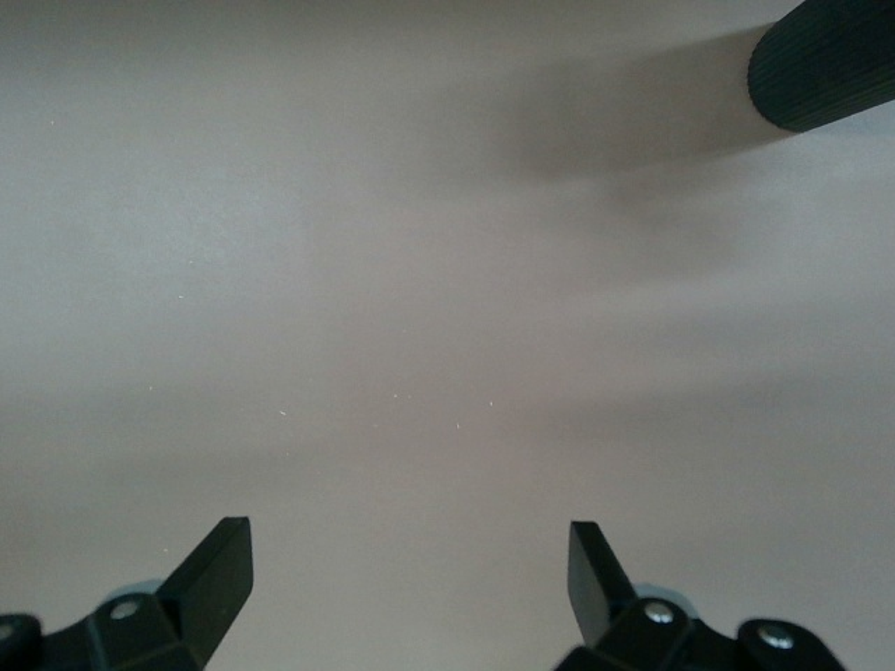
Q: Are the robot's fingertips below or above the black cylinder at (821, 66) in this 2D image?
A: below
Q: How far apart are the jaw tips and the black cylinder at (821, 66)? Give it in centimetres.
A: 41.6
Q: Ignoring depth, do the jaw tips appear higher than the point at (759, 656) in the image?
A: yes
